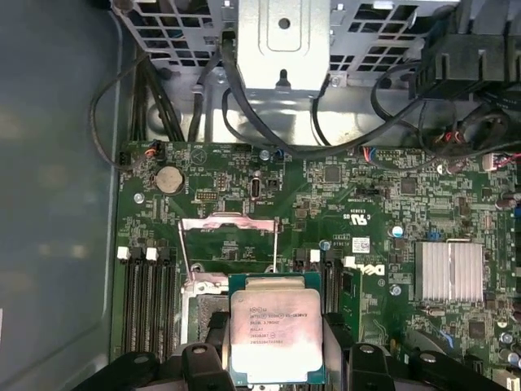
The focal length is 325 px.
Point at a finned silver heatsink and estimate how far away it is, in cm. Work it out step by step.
Position in the image: (448, 270)
Opposite edges: (415, 270), (483, 270)
Apparent span = 483 - 415 = 68 px
True span: about 4.9 cm
Distance = focal length * true span / apparent span = 325 * 4.9 / 68 = 23.4 cm
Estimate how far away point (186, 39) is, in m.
0.219
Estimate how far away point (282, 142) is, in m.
0.214
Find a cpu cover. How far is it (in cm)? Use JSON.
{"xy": [228, 221], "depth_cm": 24.2}
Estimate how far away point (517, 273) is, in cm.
24.0
